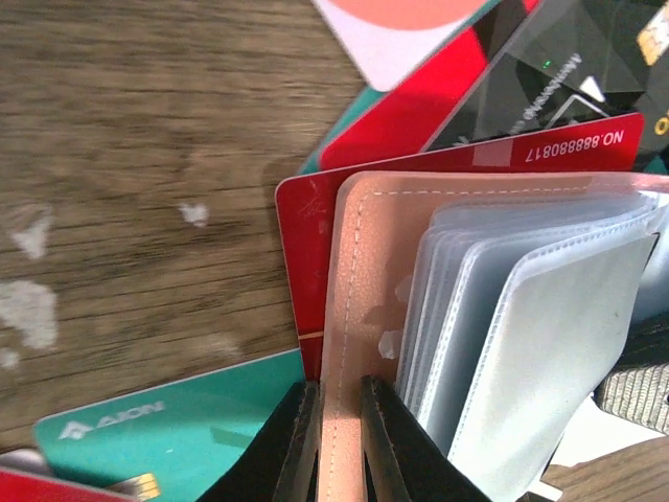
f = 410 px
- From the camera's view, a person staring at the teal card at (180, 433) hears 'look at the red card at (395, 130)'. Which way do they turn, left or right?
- Right
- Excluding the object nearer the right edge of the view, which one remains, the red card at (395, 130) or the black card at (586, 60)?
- The red card
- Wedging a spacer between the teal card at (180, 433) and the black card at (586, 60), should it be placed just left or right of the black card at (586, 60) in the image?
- Left
